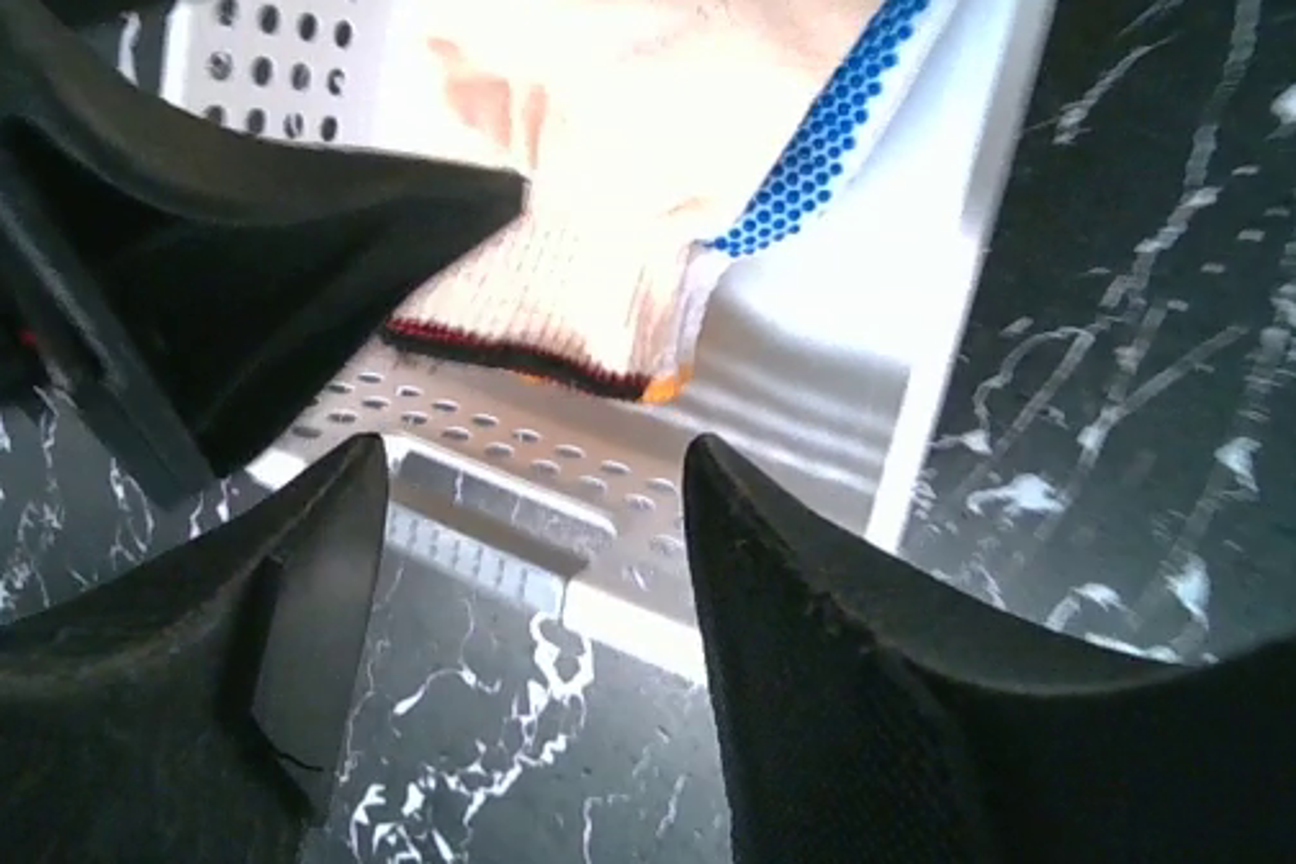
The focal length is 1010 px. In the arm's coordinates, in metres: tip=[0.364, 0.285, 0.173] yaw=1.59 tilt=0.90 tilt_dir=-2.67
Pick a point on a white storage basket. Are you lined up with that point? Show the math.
White storage basket: at (541, 492)
Where the gripper would land if lowered vertically: (805, 359)
Error right in the picture ≈ -0.058 m
Error up in the picture ≈ -0.035 m
Picture right, in the arm's axes = (cos(yaw), sin(yaw)) = (cos(1.59), sin(1.59)) = (-0.019, 1.000)
Picture up, in the arm's axes = (-sin(yaw), cos(yaw)) = (-1.000, -0.019)
Move = error right × picture right + error up × picture up = -0.058 × (-0.019, 1.000) + (-0.035) × (-1.000, -0.019) = (0.036, -0.057) m
Goal = tip + move = (0.364, 0.285) + (0.036, -0.057) = (0.400, 0.228) m
Distance to move = √(0.036² + (-0.057)²) = 0.067 m
Lined up (within 0.02 m)? 0.067 ≥ 0.02, so no
